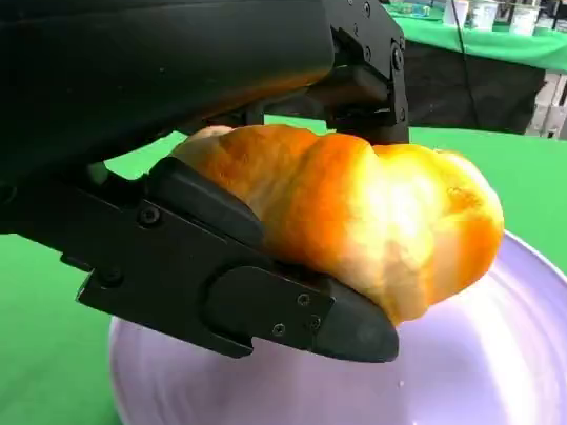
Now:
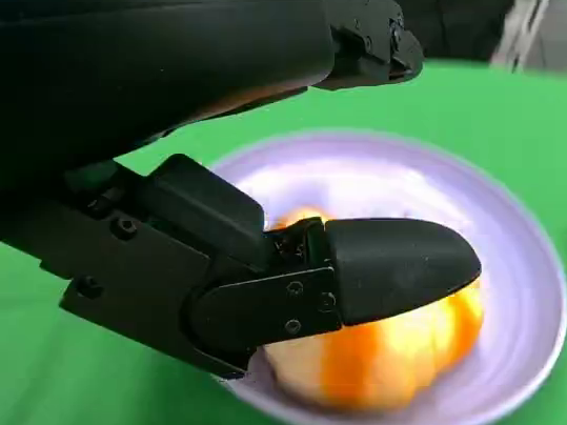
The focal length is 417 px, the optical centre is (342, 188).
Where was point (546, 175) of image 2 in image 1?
out of view
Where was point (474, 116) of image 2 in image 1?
[504, 178]
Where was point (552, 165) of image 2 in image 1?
out of view
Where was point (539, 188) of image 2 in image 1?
out of view
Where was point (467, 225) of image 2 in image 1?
[494, 289]
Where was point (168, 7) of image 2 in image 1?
on the gripper
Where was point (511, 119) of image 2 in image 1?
[545, 183]
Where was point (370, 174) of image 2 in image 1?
hidden
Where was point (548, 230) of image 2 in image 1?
out of view
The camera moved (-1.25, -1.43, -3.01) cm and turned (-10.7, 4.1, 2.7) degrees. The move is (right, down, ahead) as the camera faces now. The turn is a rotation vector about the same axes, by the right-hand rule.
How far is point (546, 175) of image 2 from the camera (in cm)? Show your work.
Match in image 1: out of view, so can't triangulate
Depth ~ 32.4 cm
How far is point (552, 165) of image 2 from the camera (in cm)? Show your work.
Match in image 1: out of view, so can't triangulate
Depth ~ 33.6 cm
